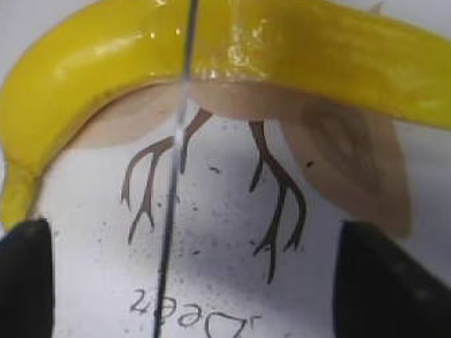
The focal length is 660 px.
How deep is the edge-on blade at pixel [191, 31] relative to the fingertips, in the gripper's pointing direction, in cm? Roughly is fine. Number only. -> 11
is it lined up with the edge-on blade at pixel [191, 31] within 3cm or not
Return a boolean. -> True
